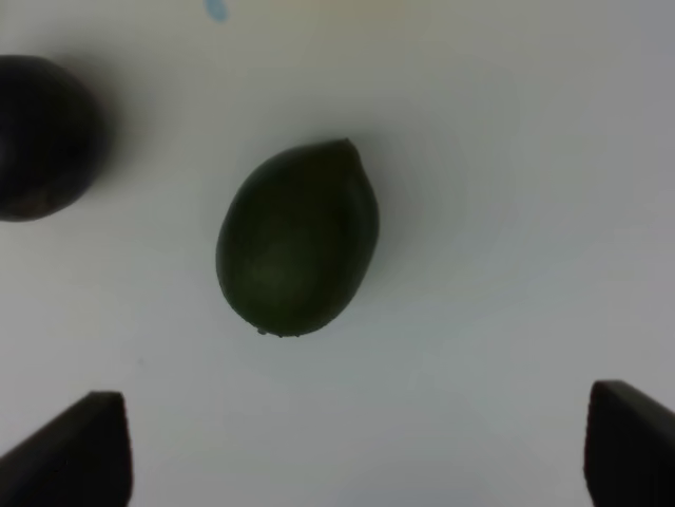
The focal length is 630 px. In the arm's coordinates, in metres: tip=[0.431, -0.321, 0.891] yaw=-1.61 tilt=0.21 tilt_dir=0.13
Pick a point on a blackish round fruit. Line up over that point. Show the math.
Blackish round fruit: at (53, 126)
Going straight down, the gripper lands at: (360, 281)
Offset right in the picture ≈ -0.109 m
Offset up in the picture ≈ 0.056 m
Picture right, in the arm's axes = (cos(yaw), sin(yaw)) = (cos(-1.61), sin(-1.61)) = (-0.039, -0.999)
Picture up, in the arm's axes = (-sin(yaw), cos(yaw)) = (0.999, -0.039)
Move = offset right × picture right + offset up × picture up = -0.109 × (-0.039, -0.999) + 0.056 × (0.999, -0.039) = (0.060, 0.107) m
Goal = tip + move = (0.431, -0.321) + (0.060, 0.107) = (0.491, -0.214) m
Distance to move = √(0.060² + 0.107²) = 0.123 m
Lined up already (within 0.02 m)? 0.123 ≥ 0.02, so no
